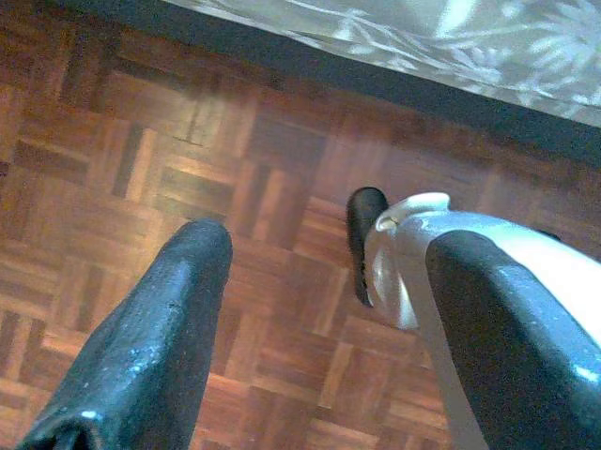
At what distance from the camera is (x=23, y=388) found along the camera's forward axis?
72.5cm

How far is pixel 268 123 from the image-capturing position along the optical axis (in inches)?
25.54

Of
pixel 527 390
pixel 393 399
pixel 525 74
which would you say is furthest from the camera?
pixel 393 399

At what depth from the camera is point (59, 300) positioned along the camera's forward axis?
705 mm

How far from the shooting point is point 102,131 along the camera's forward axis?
0.66 metres

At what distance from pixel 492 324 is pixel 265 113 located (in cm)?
62.0

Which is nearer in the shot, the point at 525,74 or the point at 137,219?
the point at 525,74

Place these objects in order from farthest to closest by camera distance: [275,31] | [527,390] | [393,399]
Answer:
[393,399] > [275,31] > [527,390]

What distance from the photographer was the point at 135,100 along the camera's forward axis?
25.78 inches

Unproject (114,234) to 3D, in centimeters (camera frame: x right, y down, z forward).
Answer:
(-33.6, 2.0, 68.1)

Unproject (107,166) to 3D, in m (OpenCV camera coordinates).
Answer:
(-0.342, -0.102, 0.670)

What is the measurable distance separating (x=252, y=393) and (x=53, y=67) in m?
0.69

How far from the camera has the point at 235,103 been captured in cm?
64.8

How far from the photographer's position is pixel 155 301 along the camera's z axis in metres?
0.06

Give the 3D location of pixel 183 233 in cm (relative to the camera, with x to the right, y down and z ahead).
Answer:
(-2.7, 0.2, 8.9)

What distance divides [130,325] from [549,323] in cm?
6.8

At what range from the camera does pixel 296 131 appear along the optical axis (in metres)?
0.65

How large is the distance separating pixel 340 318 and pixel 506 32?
0.51 metres

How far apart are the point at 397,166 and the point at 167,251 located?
61.2cm

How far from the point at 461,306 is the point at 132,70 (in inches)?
27.91

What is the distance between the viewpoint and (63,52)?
649 mm

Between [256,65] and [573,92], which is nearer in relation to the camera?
[573,92]

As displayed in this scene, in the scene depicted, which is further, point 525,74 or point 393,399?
point 393,399
